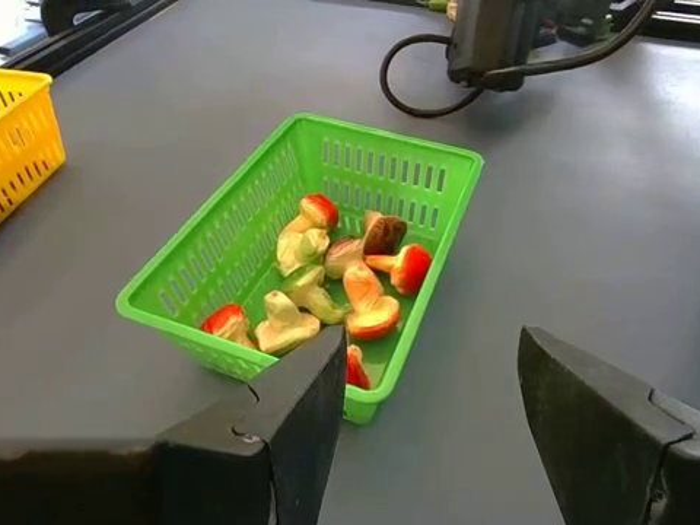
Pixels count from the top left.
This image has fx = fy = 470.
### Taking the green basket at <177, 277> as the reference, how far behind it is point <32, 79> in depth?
10.2cm.

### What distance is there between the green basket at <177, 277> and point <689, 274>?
27.4cm.

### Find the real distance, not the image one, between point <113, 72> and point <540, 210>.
38.9cm.

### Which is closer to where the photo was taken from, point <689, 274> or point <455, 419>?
Point <455, 419>.

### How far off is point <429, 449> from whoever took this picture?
20.0cm.

